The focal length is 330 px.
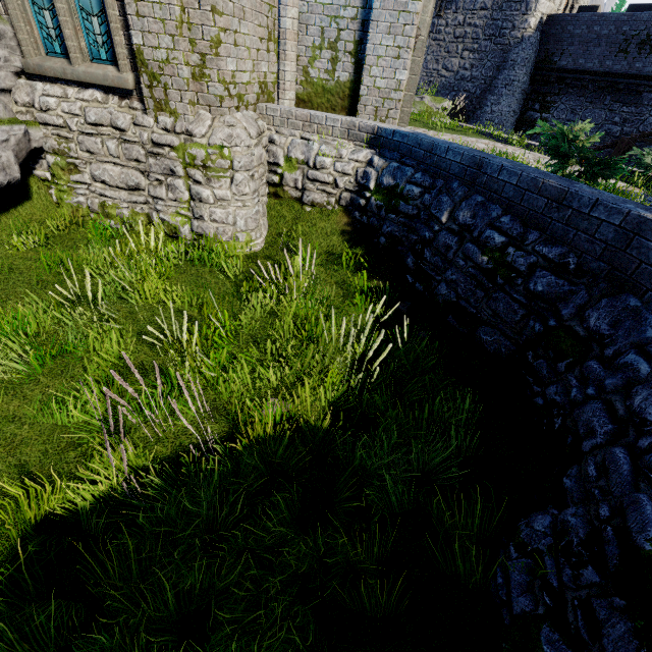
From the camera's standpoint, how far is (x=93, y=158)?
6.77m

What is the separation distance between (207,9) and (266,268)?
4260 mm

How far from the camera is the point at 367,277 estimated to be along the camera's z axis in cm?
643

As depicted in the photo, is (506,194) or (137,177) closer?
(506,194)

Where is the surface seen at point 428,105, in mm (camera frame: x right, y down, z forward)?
(5133, -11058, 16344)

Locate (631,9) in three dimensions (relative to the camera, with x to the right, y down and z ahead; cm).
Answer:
(1916, -1986, 2047)

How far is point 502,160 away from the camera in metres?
4.84

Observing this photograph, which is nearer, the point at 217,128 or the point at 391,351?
the point at 391,351

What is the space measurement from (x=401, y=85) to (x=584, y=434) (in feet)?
26.1

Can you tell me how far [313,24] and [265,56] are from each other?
56.0 inches

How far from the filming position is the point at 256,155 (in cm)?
674

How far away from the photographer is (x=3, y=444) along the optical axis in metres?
3.43

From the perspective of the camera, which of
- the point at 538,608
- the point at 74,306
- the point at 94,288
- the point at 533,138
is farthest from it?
the point at 533,138

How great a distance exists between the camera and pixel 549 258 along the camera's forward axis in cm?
402

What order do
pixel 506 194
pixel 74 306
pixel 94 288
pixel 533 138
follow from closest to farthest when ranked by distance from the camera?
pixel 506 194
pixel 74 306
pixel 94 288
pixel 533 138

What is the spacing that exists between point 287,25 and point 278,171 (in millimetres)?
3295

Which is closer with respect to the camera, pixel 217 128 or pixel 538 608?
pixel 538 608

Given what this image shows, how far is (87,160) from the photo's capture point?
6.79m

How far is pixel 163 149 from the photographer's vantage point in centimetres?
643

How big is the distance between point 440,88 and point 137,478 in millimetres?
30900

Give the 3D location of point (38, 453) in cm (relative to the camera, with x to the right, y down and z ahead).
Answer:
(-300, 133, 340)

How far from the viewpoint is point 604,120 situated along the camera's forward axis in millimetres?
20219

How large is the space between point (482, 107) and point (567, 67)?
16.2 feet
